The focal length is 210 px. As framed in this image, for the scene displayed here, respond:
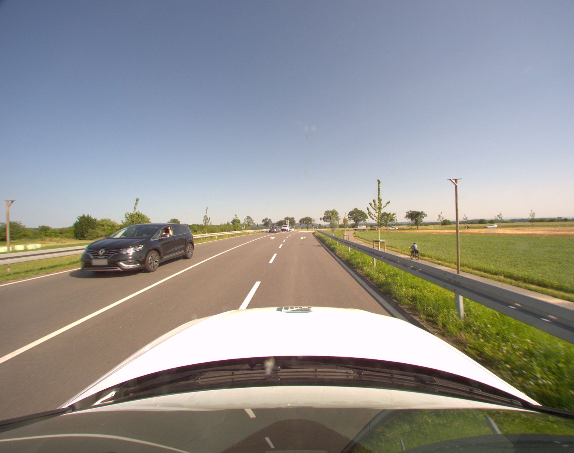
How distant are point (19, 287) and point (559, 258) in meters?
31.8

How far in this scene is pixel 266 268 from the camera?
764cm

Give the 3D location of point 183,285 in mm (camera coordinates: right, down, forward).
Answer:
(-2814, 1551, 5627)

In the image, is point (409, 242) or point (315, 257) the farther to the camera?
point (409, 242)

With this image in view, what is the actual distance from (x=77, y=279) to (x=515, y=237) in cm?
5565

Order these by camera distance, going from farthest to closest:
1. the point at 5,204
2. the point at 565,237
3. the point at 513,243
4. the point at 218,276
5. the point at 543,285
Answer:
the point at 565,237 > the point at 513,243 > the point at 543,285 > the point at 5,204 > the point at 218,276

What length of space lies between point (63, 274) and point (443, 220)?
91.9 metres

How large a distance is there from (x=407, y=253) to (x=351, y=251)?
18.1 metres

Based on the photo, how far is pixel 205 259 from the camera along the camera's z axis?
9.94 metres

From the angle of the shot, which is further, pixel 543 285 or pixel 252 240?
pixel 252 240

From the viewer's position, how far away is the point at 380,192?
1465 cm

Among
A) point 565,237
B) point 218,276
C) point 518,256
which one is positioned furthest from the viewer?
point 565,237

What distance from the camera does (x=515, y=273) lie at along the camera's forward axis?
13.2m

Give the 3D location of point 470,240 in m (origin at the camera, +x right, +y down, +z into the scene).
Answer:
(28.91, 2.49, 34.63)

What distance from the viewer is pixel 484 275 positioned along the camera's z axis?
13998 mm

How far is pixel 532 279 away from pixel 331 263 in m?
12.5

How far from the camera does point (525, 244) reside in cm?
2770

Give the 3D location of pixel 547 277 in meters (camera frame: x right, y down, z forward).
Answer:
(14.12, 2.84, 11.81)

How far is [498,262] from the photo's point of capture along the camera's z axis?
17.2 meters

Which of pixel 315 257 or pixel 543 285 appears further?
pixel 543 285

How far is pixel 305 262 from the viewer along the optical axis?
906cm

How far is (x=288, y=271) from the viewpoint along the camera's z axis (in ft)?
23.6

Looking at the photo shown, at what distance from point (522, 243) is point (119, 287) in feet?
137
